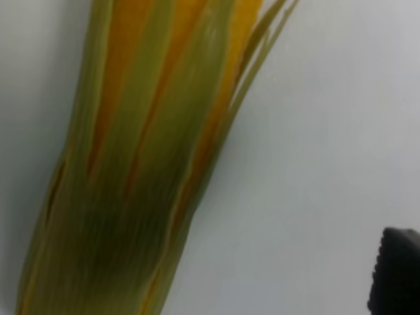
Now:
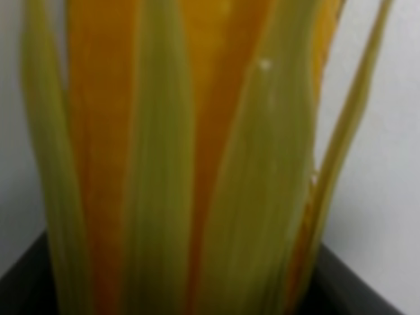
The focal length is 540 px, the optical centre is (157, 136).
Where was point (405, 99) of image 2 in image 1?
[324, 49]
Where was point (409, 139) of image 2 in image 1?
[329, 76]
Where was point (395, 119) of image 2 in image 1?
[318, 62]
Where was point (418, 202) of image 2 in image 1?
[340, 120]
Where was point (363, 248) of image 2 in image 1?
[306, 154]
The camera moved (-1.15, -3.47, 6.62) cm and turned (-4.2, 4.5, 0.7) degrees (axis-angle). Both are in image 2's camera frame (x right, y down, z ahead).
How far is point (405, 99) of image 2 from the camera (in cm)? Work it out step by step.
In image 1: (324, 49)
Lens distortion: small
Without the rotation = (324, 49) rotated by (4.2, -4.5, -0.7) degrees = (279, 8)
Disparity in x = 279 − 405 = -126 px
Pixels from centre = 279 − 157 = 122 px
Depth = (focal length × move right − pixels from centre × move ahead) ÷ disparity = (540 × (-1.15) − 122 × 6.62) ÷ (-126) = (-621 − 807.64) ÷ (-126) = -1428.64 ÷ (-126) = 11.3 cm
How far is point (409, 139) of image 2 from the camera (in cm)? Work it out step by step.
In image 1: (329, 76)
Lens distortion: small
Without the rotation = (329, 76) rotated by (4.2, -4.5, -0.7) degrees = (284, 35)
Disparity in x = 284 − 409 = -125 px
Pixels from centre = 284 − 157 = 127 px
Depth = (focal length × move right − pixels from centre × move ahead) ÷ disparity = (540 × (-1.15) − 127 × 6.62) ÷ (-125) = (-621 − 840.74) ÷ (-125) = -1461.74 ÷ (-125) = 11.7 cm
